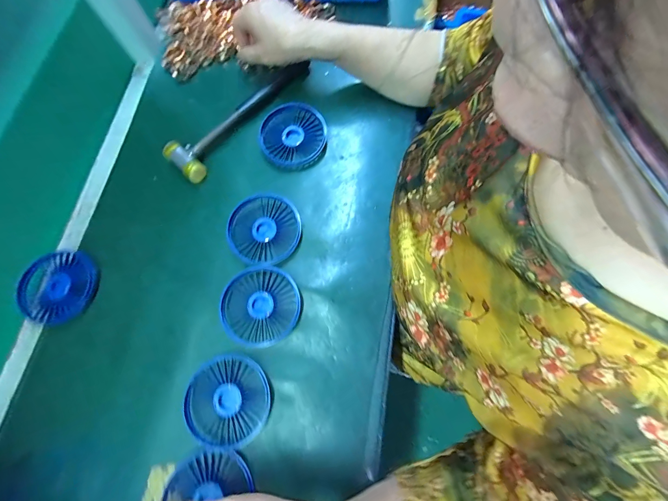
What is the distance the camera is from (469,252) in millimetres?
228

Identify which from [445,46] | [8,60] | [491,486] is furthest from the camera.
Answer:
[8,60]

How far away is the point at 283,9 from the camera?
0.369 meters

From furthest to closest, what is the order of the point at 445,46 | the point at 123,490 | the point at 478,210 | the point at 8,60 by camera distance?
the point at 8,60, the point at 445,46, the point at 123,490, the point at 478,210

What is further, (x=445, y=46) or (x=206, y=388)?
(x=445, y=46)

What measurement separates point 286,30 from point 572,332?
0.416 meters

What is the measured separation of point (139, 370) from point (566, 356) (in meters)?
0.400

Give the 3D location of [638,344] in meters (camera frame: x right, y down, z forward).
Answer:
(0.142, 0.044, 0.142)

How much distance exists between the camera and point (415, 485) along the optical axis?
0.274 metres

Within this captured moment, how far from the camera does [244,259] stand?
1.187ft

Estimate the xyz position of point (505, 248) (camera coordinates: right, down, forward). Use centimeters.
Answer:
(10.9, -0.1, 19.4)

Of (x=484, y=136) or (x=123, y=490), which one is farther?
(x=123, y=490)

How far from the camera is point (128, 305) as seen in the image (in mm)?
360

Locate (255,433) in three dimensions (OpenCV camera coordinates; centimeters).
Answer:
(-7.9, 18.4, 30.7)

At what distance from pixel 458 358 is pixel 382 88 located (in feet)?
1.121

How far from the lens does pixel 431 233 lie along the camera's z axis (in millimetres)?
275

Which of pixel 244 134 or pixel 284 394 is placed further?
pixel 244 134

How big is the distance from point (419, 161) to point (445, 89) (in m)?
0.153

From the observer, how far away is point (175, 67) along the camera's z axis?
45.3 centimetres

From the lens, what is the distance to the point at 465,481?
0.273m

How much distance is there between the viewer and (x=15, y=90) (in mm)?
483

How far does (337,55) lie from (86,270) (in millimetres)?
402

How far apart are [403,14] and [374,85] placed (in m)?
0.231
